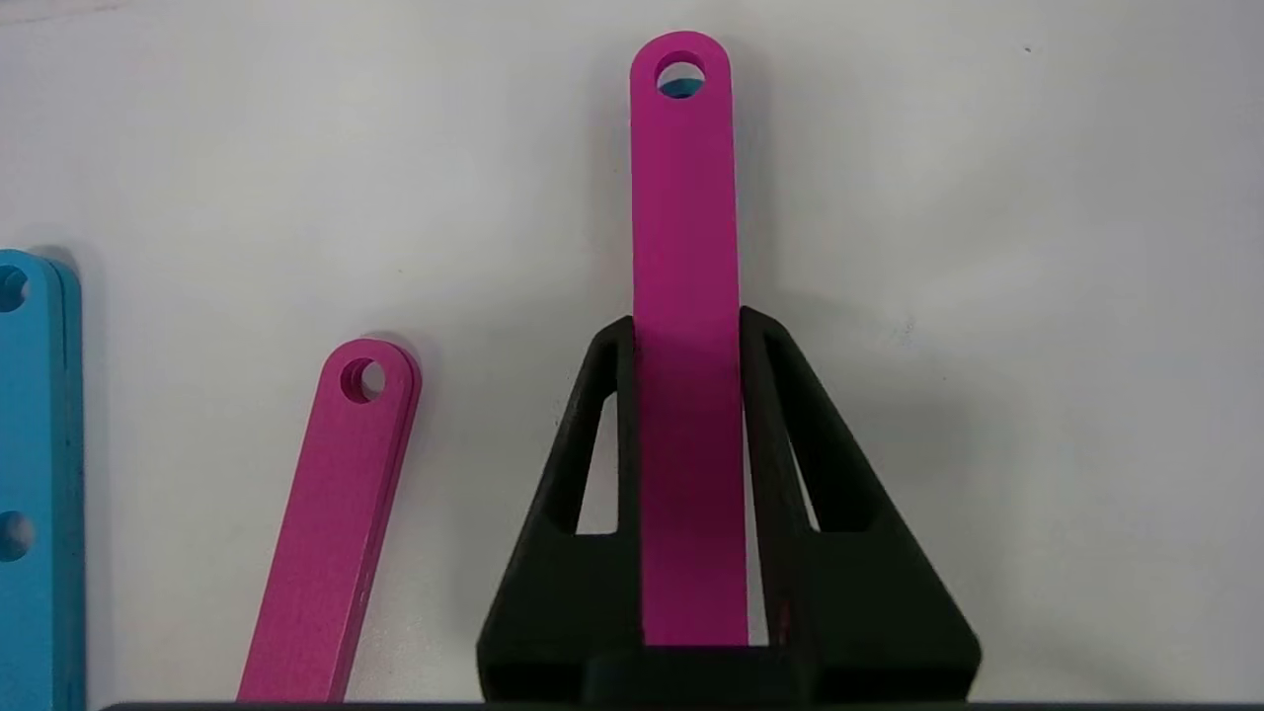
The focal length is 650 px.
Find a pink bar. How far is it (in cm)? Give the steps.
Location: (680, 179)
Edge pixels: (635, 341), (739, 337)
Size in the image = √((739 − 635)² + (341 − 337)²) = 104 px
Physical size ≈ 1.9 cm
Distance from the camera = focal length × physical size / size in the image = 650 × 1.9 / 104 = 11.9 cm
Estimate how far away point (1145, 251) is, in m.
0.129
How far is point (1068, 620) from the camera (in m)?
0.123
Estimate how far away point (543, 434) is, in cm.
13.2
